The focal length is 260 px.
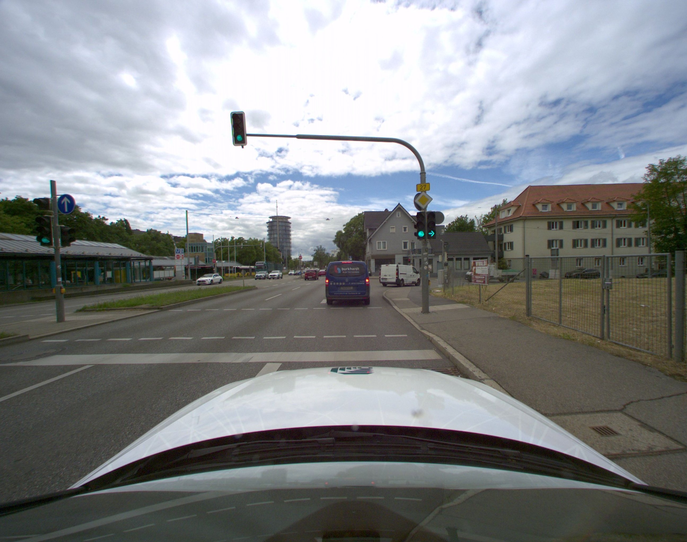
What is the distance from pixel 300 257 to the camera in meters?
45.2

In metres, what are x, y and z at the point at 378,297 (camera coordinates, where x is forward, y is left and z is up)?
(13.85, -1.62, -1.49)

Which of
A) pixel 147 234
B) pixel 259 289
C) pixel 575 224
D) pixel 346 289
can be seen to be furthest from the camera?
pixel 147 234

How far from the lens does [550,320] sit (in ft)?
19.3

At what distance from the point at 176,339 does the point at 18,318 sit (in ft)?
28.5

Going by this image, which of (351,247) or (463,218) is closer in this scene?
(463,218)

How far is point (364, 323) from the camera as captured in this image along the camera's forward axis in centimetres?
728

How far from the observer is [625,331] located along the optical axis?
17.0 ft

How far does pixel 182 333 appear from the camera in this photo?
6.33 m

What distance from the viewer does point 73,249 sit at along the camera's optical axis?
70.1 ft

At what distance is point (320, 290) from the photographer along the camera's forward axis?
1845cm

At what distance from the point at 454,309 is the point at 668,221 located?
1216 inches

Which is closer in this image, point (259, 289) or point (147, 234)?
point (259, 289)

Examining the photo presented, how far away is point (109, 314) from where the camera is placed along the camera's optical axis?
904 cm

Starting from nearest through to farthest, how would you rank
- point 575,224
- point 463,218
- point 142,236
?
point 575,224
point 463,218
point 142,236

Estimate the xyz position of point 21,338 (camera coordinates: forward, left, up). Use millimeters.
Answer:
(5668, 7199, -1499)

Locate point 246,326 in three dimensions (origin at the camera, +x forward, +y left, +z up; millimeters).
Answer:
(6919, 2731, -1531)

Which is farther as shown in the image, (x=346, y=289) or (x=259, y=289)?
(x=259, y=289)

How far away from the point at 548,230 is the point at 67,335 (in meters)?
50.7

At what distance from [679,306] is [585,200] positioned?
5139 cm

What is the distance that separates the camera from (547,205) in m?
40.5

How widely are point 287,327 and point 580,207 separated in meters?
52.0

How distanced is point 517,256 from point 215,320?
4549cm
